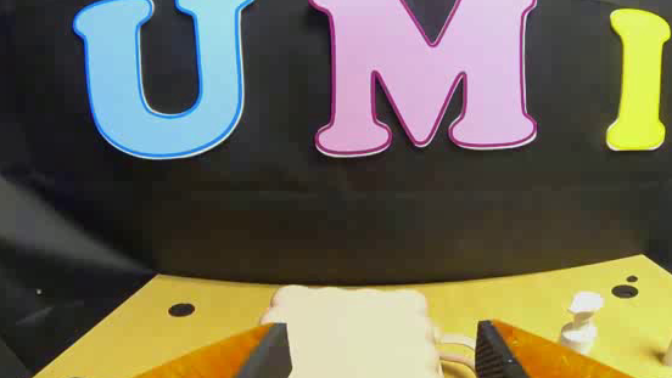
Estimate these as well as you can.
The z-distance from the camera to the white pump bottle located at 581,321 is 34.3 centimetres.
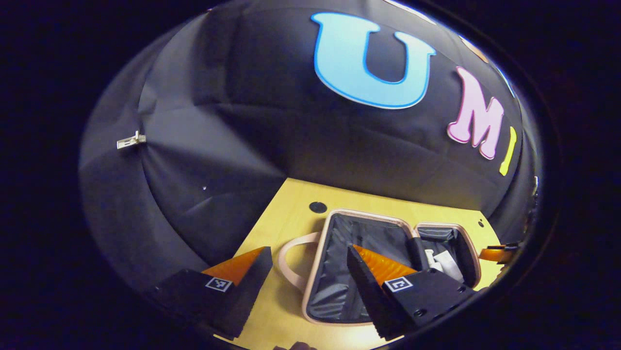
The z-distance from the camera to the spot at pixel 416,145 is 34.5 centimetres.
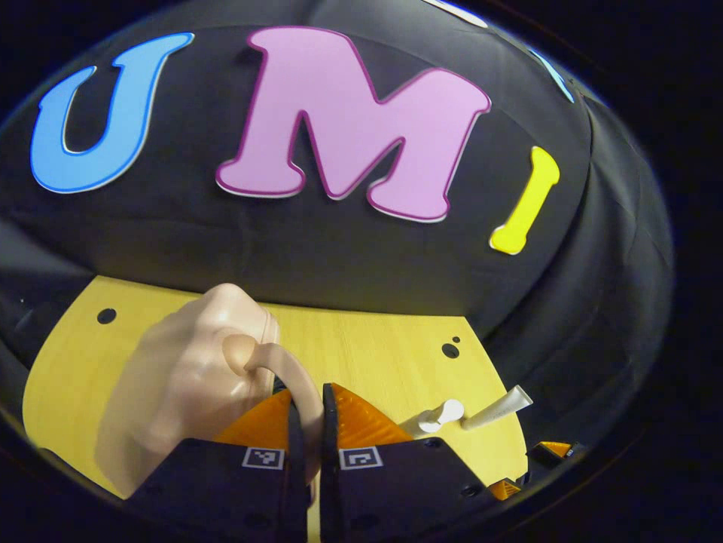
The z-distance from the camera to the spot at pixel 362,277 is 47.1 centimetres.
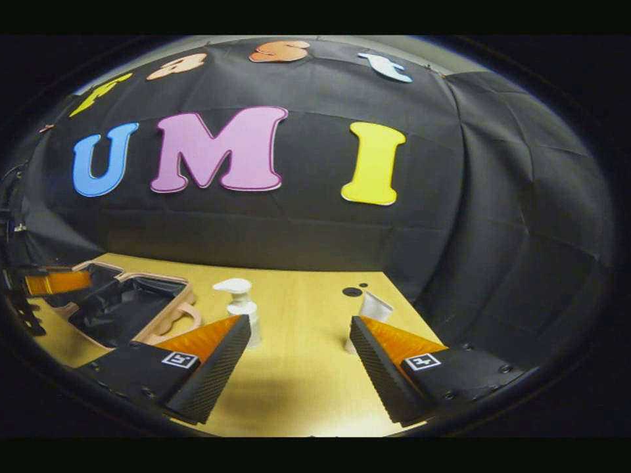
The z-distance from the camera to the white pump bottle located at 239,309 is 28.0 centimetres.
